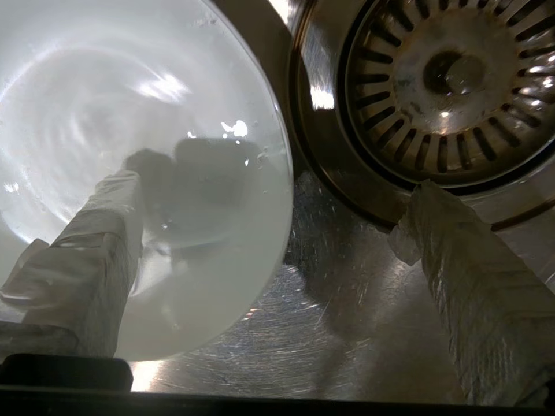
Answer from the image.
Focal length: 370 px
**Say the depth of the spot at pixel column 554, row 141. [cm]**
Roughly 15.0 cm.

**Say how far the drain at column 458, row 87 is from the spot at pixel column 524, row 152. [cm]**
Roughly 3.5 cm.

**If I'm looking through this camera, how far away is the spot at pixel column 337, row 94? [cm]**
Roughly 14.7 cm.

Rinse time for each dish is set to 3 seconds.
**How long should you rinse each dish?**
You should rinse each dish for 3 seconds.

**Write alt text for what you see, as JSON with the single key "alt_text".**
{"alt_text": "Two wrapped gripper fingers over a metal sink, with a round white dish on the left and a slotted strainer on the right."}

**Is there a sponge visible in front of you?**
No, there is no sponge in view.

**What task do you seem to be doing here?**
Handling a dish in a sink

